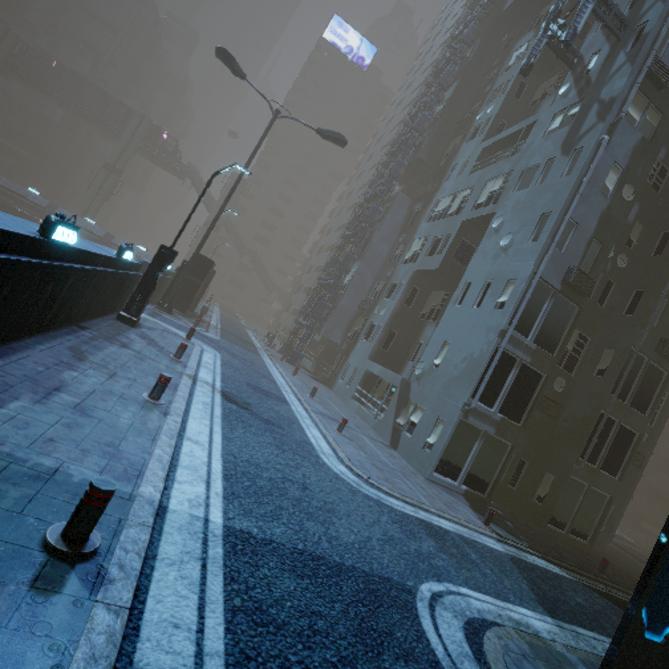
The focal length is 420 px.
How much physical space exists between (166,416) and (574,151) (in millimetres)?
17500

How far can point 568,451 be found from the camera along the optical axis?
17.0 meters

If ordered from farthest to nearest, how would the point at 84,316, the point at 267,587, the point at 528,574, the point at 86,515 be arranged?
the point at 84,316
the point at 528,574
the point at 267,587
the point at 86,515

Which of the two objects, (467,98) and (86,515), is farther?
(467,98)

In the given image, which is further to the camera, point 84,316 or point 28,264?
point 84,316

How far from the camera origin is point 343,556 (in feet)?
21.1

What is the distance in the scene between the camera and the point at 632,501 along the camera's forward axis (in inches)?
1535

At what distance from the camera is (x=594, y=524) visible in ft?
57.5

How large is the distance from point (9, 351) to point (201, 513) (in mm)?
4899

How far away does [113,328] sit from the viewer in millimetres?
13720

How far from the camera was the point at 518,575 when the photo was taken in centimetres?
968

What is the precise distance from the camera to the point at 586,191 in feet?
50.5

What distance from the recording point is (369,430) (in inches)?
762

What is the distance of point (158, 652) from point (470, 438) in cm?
1369

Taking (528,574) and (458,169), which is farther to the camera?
(458,169)

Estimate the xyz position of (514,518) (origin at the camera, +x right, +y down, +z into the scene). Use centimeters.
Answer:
(711, 719, 1621)

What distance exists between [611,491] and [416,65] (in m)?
66.2

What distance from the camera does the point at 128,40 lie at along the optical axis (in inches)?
2769

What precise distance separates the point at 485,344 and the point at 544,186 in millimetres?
7359

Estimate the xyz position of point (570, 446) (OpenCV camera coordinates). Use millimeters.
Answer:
(9940, 4693, 17093)

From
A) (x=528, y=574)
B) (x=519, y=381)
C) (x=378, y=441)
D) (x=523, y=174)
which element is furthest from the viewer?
(x=523, y=174)

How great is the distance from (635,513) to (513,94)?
39792 mm

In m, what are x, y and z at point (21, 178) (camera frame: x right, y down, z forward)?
(-47.12, -23.86, 68.76)
